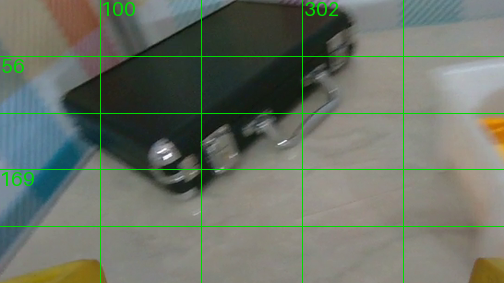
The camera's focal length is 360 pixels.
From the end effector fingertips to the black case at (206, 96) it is 26 cm.
